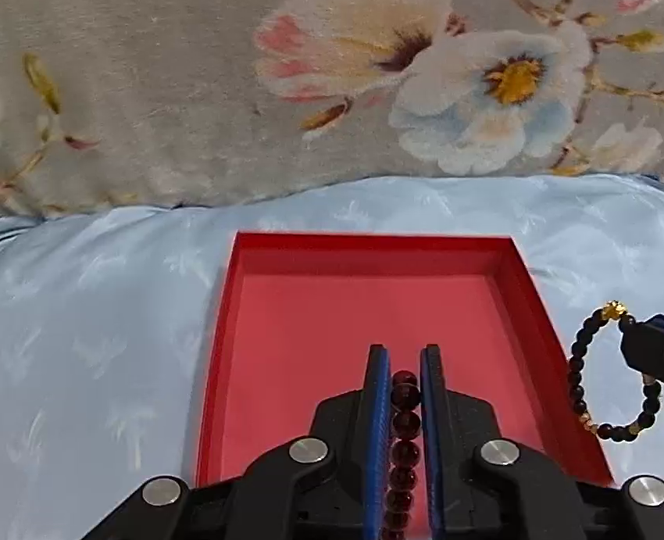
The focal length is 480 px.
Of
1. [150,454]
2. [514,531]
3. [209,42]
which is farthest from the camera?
[209,42]

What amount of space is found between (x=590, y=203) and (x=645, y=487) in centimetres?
50.4

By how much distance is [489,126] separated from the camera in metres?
0.498

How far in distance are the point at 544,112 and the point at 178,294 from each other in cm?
43.0

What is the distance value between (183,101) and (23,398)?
30.3 centimetres

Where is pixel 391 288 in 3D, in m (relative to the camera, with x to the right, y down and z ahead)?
(0.053, 0.017, 0.424)

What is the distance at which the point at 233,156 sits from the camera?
0.490 meters

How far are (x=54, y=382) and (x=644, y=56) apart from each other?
0.667 m

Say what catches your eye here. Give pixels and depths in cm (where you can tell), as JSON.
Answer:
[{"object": "dark red bead bracelet", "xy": [404, 452]}, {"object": "pale blue palm-print cloth", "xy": [52, 351], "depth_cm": 34.9}, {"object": "red tray", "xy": [220, 351], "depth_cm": 32.7}]

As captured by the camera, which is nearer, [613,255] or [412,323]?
[412,323]

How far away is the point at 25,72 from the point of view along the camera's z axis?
0.366 metres

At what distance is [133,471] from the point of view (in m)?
0.284

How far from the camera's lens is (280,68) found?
1.365 ft

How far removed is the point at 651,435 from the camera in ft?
0.985

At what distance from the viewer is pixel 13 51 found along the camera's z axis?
0.346 meters

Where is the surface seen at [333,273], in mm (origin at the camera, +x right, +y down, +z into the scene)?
(2, 3, 429)

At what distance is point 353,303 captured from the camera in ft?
1.345

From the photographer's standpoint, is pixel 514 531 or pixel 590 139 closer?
pixel 514 531
